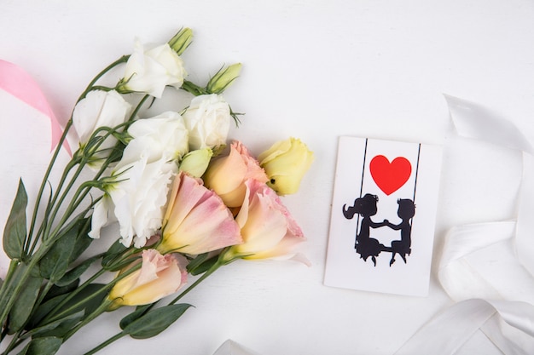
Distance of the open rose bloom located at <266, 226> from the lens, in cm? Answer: Approx. 70.5 cm.
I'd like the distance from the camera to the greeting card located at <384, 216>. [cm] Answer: Approx. 78.4 cm.
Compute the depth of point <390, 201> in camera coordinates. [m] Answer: Approx. 0.784 m.
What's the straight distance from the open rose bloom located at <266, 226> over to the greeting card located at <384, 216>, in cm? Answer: Approx. 13.6 cm.
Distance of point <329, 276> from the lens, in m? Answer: Approx. 0.784 m.
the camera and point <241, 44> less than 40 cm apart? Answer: No.
